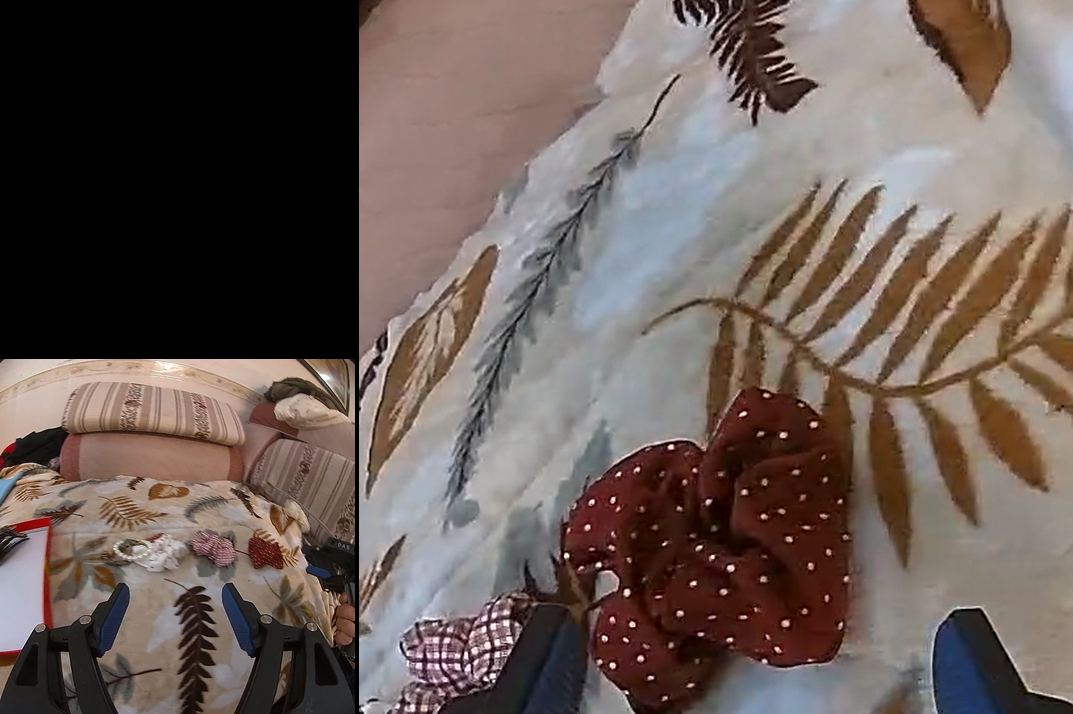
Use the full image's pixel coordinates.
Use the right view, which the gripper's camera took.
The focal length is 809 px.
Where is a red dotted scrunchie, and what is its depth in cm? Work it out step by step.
Location: (718, 559)
Opposite edges: (617, 586), (848, 503)
Apparent span = √((848 − 617)² + (586 − 503)²) = 245 px
Actual span ≈ 6.3 cm
Distance from the camera = focal length × actual span ÷ apparent span = 809 × 6.3 ÷ 245 = 20.8 cm
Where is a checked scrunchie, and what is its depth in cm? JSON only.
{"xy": [455, 664], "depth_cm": 26.0}
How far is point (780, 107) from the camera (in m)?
0.317
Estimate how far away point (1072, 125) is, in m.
0.205
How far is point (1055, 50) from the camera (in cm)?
21.0
